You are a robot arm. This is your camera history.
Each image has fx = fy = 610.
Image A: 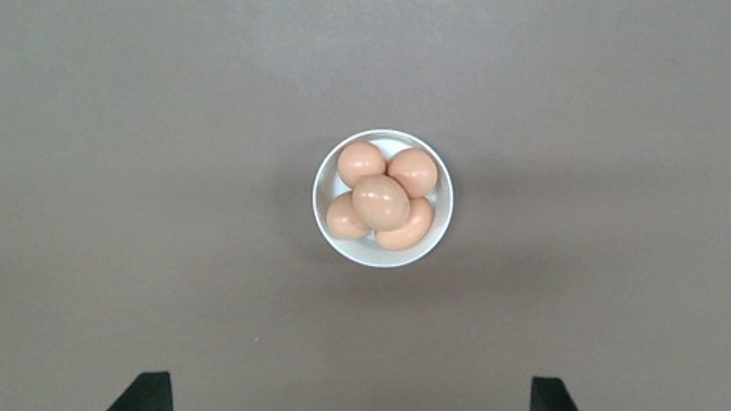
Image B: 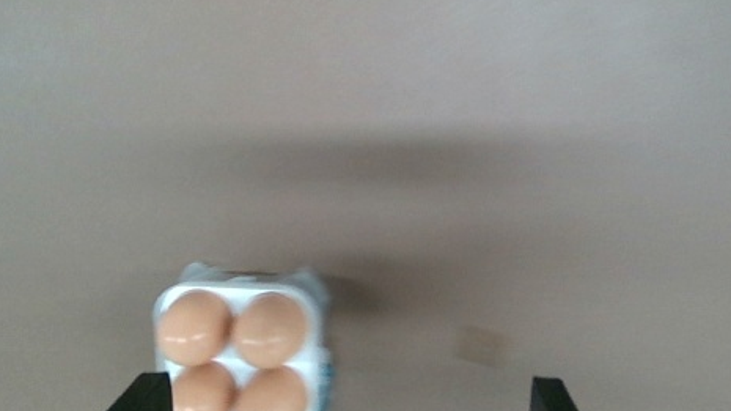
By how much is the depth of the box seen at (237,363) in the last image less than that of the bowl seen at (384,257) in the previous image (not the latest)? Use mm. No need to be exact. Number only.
164
